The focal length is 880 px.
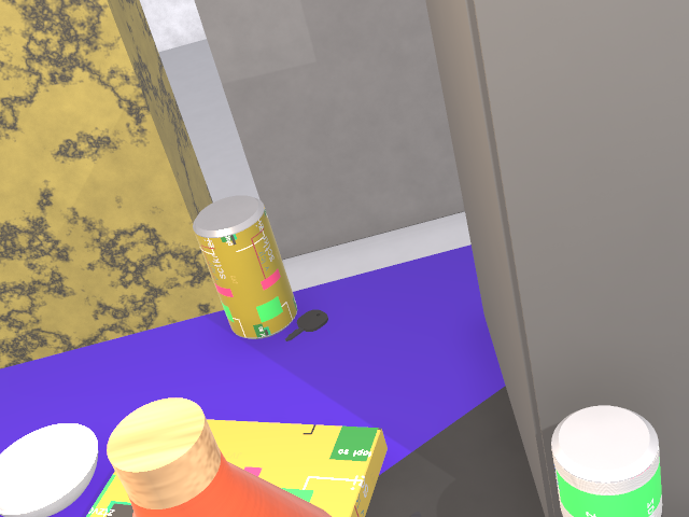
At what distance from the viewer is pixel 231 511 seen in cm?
26.8

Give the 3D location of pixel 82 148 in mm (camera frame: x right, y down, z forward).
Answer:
(-506, -213, 1706)

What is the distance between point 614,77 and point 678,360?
17.5cm

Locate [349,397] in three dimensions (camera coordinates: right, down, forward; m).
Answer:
(0.004, 0.115, 0.728)

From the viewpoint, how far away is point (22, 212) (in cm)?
176.3

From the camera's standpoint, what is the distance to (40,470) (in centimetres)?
73.4

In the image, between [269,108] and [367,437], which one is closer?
[367,437]

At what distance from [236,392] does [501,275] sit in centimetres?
33.9

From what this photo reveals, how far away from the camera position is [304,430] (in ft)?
2.20

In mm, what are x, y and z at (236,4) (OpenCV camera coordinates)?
(-217, -508, 1770)

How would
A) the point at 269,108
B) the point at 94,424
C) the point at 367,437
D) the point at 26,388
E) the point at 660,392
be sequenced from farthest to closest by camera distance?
the point at 269,108 > the point at 26,388 > the point at 94,424 > the point at 367,437 > the point at 660,392

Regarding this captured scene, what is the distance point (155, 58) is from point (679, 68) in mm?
1637

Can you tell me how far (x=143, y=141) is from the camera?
1.71 meters

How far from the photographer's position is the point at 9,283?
1.84 metres

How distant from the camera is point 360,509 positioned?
0.61m

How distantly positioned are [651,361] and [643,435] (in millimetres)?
52

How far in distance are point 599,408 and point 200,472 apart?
276 millimetres

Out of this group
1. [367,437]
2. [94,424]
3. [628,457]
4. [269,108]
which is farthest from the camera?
[269,108]

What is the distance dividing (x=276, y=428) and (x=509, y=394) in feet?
0.59

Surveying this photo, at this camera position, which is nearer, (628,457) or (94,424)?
(628,457)

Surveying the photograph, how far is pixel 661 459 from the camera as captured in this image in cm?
52.4

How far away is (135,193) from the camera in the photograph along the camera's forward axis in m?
1.77

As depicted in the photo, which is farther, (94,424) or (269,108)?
(269,108)
